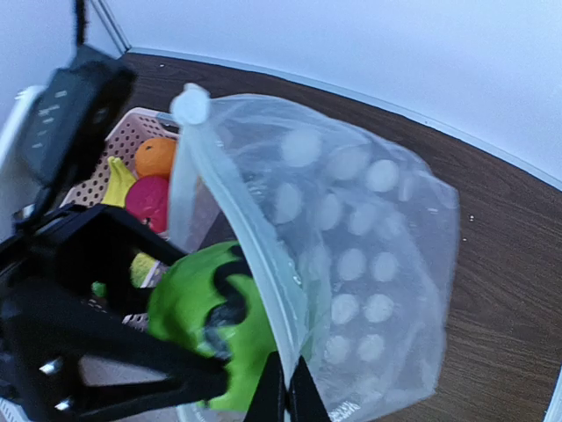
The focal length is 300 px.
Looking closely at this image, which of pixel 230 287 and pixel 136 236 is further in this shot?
pixel 136 236

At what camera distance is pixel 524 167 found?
37.6cm

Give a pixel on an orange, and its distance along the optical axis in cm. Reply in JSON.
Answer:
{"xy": [154, 156], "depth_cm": 38.3}

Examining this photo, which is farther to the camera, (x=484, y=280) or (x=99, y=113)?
(x=484, y=280)

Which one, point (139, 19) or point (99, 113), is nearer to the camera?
point (99, 113)

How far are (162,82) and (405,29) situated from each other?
484mm

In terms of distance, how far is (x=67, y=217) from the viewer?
4.77 inches

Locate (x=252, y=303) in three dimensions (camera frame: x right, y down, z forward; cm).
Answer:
(-1.1, 3.3, 10.1)

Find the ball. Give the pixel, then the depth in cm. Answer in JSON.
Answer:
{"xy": [215, 316], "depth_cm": 9.6}

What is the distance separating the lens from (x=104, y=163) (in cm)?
40.1

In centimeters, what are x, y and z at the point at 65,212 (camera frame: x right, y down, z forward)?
(-11.6, 0.2, 12.7)

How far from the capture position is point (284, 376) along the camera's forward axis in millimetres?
79

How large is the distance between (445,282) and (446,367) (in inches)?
4.14

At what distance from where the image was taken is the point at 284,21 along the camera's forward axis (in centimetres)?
42.9

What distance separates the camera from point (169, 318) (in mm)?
101

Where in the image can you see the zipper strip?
(246,246)

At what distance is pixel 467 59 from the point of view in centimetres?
32.2

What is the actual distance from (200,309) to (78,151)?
0.07 meters

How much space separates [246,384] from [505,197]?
442 mm

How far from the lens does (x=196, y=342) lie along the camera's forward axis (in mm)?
93
